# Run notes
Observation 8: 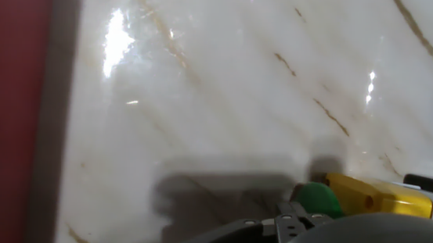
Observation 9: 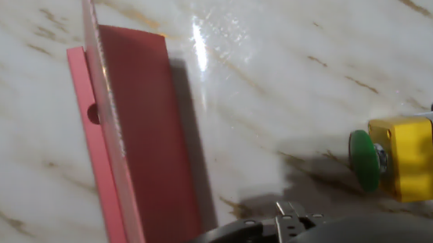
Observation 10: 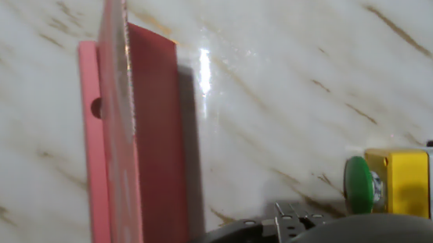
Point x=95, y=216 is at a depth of 36.2 cm.
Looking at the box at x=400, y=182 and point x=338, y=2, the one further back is point x=338, y=2.
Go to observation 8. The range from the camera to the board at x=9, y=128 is 19.8 cm.
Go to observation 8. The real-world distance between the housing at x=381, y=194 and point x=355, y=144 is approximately 7.5 cm.
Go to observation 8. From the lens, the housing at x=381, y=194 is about 19.0 cm away.
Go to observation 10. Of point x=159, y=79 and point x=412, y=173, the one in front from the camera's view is point x=412, y=173.
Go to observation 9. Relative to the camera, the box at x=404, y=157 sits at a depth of 30.2 cm.
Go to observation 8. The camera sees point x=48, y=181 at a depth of 22.5 cm.
